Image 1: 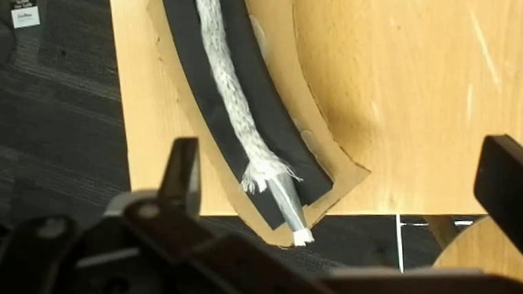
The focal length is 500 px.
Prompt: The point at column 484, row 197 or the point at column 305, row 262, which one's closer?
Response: point at column 484, row 197

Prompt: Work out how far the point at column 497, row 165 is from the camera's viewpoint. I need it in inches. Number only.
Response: 5.9

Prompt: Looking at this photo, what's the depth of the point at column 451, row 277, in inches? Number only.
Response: 3.8

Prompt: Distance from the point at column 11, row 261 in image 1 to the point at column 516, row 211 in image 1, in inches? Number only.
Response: 4.9

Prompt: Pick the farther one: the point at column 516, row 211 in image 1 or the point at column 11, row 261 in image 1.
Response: point at column 516, row 211 in image 1

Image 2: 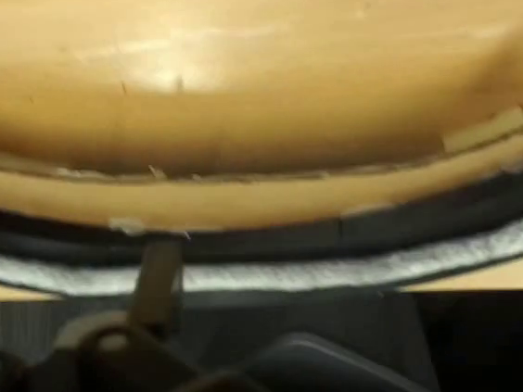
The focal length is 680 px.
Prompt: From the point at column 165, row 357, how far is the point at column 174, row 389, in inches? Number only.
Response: 0.5

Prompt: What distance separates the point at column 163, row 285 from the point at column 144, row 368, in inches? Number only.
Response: 1.2

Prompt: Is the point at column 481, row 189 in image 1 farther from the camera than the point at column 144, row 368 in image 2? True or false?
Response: True.

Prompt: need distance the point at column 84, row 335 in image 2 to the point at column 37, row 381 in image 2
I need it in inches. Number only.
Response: 0.4

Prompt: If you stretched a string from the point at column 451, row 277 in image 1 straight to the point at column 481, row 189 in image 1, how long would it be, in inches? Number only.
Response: 2.9

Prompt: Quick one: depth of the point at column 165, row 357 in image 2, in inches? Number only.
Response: 4.2

